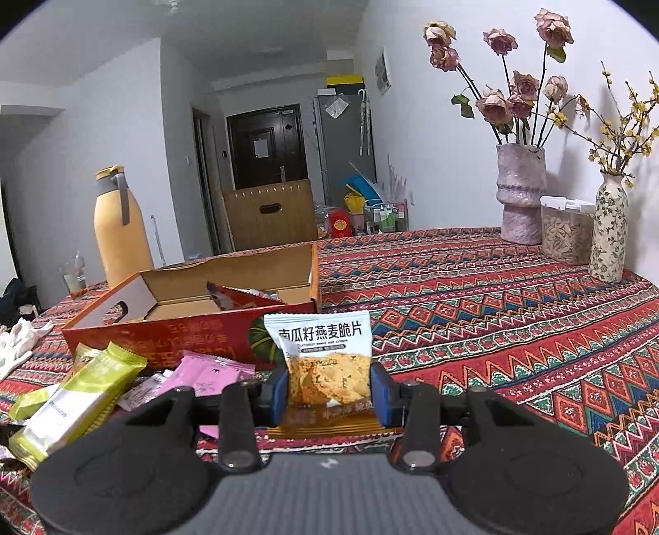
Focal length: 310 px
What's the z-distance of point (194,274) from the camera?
47.9 cm
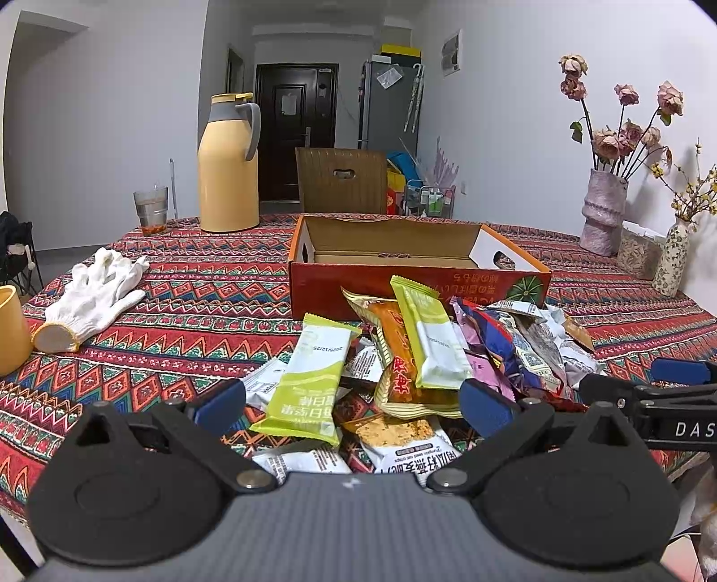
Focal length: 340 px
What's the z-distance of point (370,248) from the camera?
57.5 cm
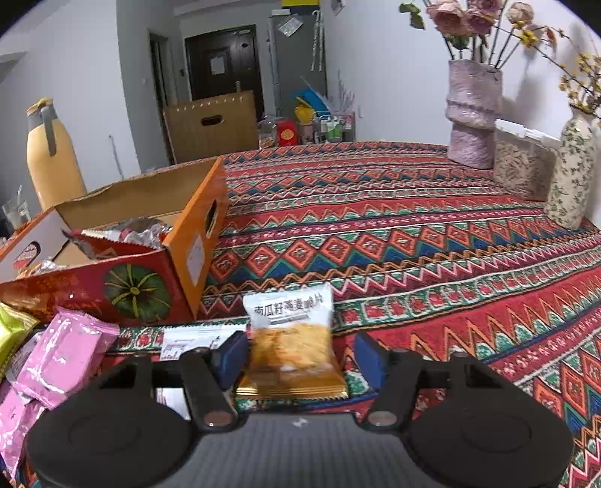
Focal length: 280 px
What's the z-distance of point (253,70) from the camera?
364.8 cm
